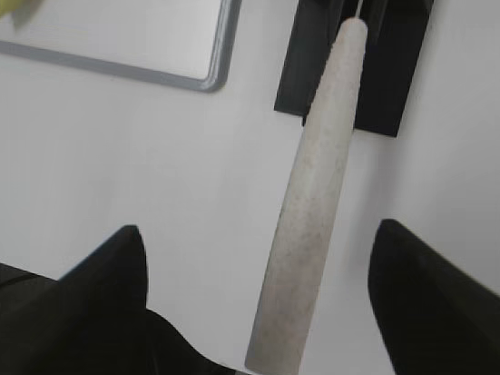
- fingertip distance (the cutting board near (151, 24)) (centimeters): 22.4
